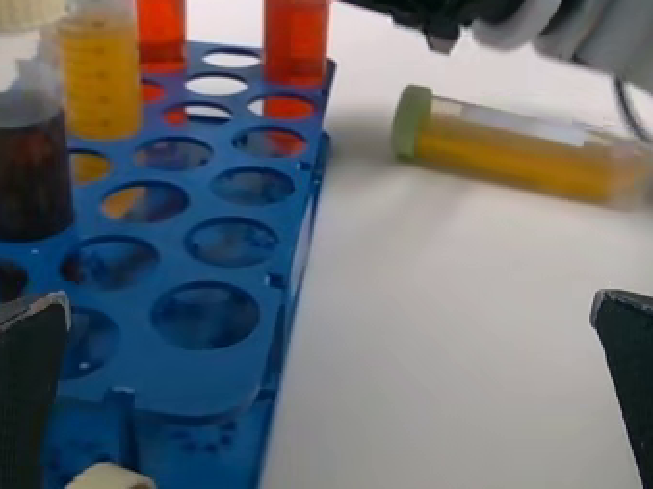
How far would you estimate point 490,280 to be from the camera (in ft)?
0.95

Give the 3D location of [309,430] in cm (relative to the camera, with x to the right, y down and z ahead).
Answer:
(-0.5, 5.4, 21.9)

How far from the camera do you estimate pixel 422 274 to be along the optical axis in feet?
0.95

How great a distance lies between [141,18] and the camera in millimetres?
322

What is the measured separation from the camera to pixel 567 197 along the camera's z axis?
352 millimetres

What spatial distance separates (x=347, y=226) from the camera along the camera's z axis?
0.32 m

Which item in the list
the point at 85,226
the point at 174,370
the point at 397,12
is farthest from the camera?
the point at 397,12

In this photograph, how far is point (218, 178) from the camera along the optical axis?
256mm

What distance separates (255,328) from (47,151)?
7.6cm

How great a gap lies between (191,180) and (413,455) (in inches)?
4.40

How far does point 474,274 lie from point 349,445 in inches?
4.05

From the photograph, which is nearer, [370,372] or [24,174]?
[24,174]

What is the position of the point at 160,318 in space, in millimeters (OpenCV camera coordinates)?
(-43, 19, 196)

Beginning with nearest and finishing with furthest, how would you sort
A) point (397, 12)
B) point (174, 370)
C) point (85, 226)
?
point (174, 370) → point (85, 226) → point (397, 12)

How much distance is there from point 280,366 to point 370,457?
0.04m

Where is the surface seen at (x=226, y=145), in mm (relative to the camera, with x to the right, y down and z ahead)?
(-37, -36, 275)

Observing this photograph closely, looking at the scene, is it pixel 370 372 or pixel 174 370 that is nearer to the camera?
pixel 174 370

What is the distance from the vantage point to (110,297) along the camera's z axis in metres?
0.19

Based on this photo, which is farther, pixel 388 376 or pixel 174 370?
pixel 388 376

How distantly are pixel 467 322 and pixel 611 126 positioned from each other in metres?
0.21

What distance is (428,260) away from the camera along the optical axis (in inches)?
11.77

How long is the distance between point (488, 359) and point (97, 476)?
136mm

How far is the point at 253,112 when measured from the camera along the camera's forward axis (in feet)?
0.99
